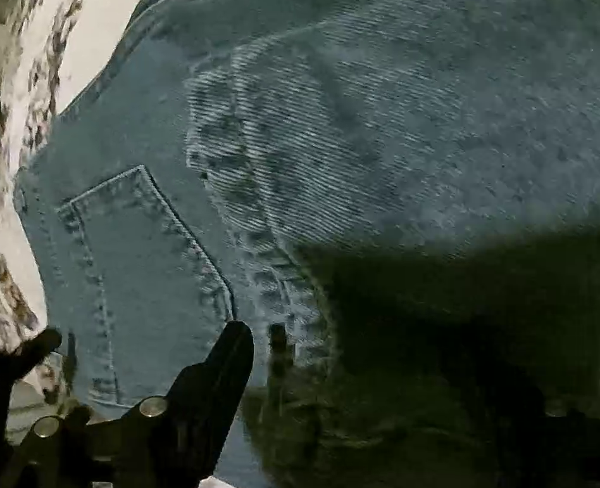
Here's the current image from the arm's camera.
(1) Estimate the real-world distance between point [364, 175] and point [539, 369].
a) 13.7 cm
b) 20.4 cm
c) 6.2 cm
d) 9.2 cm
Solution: c
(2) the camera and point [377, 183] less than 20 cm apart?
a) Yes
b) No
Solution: a
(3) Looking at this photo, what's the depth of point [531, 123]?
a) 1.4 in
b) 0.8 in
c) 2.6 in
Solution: c
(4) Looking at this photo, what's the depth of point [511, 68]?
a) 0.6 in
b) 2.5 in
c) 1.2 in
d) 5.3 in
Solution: b
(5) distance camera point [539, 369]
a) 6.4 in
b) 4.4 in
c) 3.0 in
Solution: c
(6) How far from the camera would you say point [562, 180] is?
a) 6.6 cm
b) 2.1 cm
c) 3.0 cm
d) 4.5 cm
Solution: a
